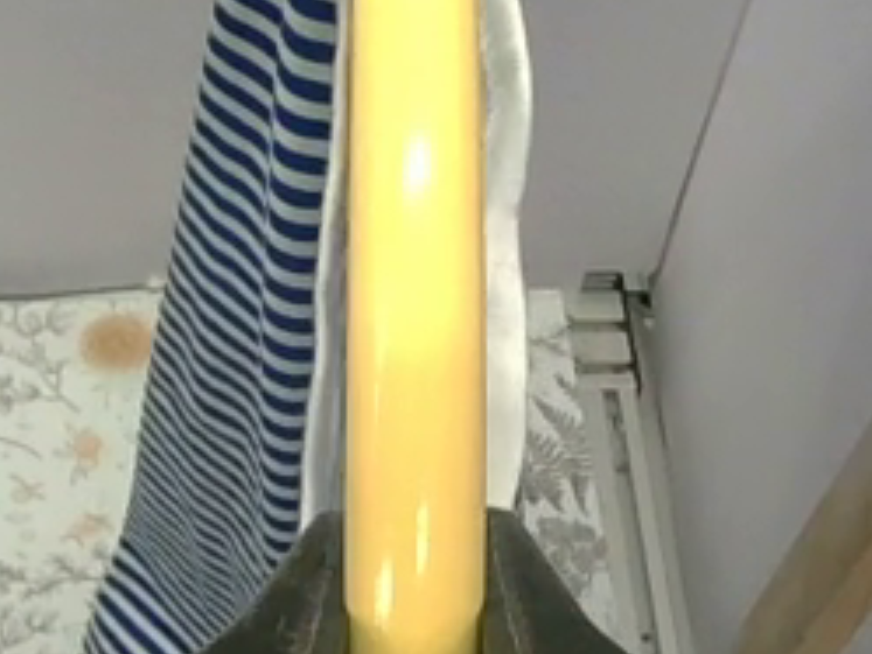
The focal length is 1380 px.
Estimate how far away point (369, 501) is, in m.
0.111
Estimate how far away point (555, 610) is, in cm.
11.1
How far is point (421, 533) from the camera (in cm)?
10.9
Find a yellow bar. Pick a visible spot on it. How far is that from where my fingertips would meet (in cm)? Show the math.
Where the fingertips would meet: at (419, 539), depth ≈ 14.9 cm
Yellow bar: at (411, 103), depth ≈ 11.8 cm
Forward = object depth − fingertip depth = 11.8 − 14.9 = -3.1 cm
Right of the fingertips ≈ 0.0 cm
Down from the fingertips ≈ -4.1 cm
Distance = √(forward² + right² + down²) = √((-3.1)² + 0.0² + (-4.1)²) = 5.1 cm
